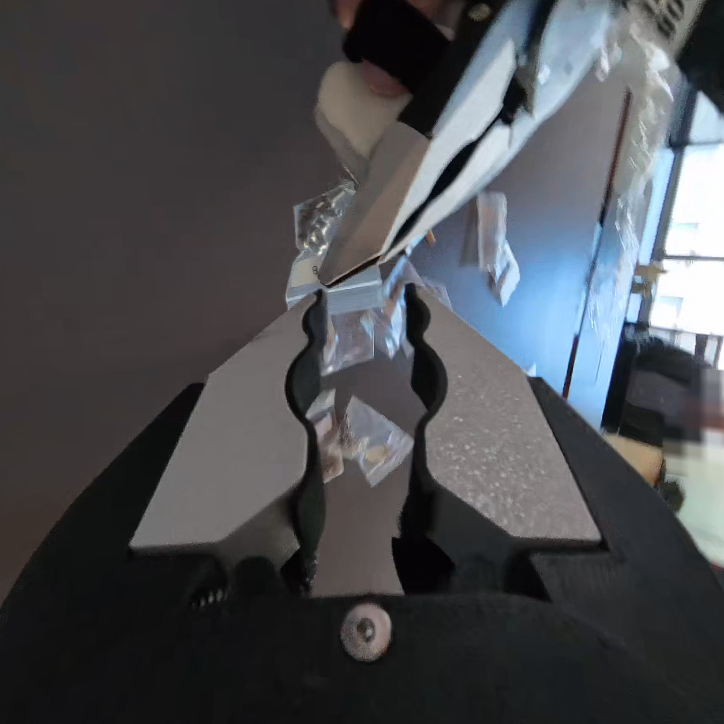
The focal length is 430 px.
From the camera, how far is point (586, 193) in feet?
1.574

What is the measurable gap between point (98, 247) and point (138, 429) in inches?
3.22

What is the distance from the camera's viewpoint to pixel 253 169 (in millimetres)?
210

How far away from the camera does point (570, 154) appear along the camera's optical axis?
17.02 inches

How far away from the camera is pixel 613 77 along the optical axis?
46.7cm

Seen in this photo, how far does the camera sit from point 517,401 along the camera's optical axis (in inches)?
3.49

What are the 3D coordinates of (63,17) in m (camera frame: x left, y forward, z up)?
(0.108, 0.150, 0.125)

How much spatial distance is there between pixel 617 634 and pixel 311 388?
7.5 cm

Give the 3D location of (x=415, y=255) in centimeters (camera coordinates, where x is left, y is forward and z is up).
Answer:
(-3.8, 30.3, 7.7)

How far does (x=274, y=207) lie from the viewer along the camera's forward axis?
0.222 metres

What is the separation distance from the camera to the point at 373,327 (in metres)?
0.289

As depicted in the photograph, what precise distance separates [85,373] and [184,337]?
4.2 centimetres

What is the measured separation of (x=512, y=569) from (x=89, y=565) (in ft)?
0.199

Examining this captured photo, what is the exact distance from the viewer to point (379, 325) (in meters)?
0.292

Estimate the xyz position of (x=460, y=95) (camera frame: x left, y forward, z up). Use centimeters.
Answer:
(-3.1, 12.8, 8.4)

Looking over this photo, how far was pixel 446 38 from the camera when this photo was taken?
136 millimetres

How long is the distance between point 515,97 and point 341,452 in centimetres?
22.3
